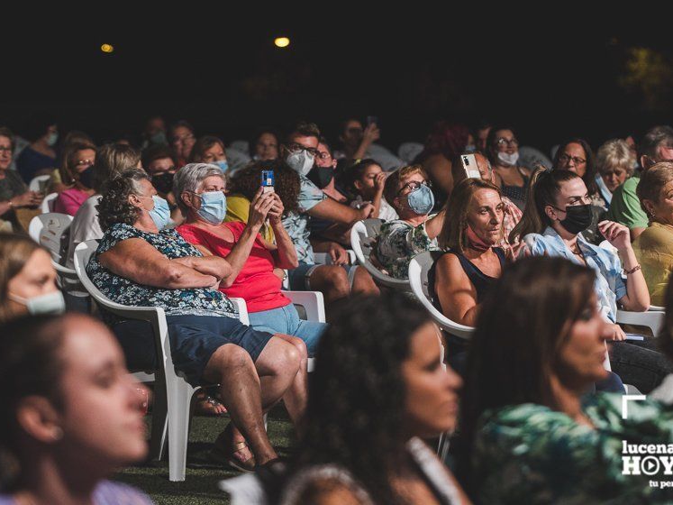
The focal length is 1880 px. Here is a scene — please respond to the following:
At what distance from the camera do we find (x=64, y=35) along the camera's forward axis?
27.4m

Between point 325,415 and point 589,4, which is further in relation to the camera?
point 589,4

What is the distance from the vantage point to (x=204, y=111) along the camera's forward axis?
25.0m

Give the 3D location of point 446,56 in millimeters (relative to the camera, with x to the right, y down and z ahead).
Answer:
(1585, -2825, 27039)

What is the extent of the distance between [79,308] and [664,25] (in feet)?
57.1

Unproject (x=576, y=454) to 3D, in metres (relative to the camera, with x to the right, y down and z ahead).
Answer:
(0.46, 0.39, 3.60)

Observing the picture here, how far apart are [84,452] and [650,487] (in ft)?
4.38

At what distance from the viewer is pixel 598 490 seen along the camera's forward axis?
11.9 ft

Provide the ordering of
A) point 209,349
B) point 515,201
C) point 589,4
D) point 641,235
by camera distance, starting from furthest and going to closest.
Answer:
point 589,4 → point 515,201 → point 641,235 → point 209,349

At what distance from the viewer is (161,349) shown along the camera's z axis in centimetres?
773

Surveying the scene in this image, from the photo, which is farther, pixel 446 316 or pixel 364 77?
pixel 364 77

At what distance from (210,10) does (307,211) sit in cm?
1751

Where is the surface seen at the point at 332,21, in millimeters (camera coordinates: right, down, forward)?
(-54, -3451, 28015)

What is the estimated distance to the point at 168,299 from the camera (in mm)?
7904

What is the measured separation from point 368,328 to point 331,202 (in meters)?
7.98

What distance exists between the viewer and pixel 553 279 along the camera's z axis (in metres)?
3.94

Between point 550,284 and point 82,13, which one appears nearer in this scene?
point 550,284

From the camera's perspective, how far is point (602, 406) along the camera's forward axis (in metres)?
4.02

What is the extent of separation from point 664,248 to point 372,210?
3.51 metres

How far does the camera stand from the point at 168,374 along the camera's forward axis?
7721mm

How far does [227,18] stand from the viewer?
28.4 meters

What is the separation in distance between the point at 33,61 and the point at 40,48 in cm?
24

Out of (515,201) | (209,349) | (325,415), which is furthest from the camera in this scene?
(515,201)
